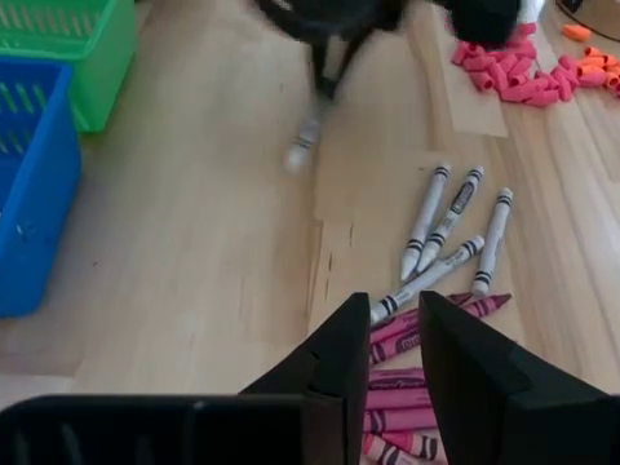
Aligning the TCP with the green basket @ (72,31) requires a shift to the left.
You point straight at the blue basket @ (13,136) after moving 0.18 m left and 0.03 m up.
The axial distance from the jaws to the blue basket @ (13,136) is 0.12 m.
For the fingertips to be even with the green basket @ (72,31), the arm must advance 0.21 m.
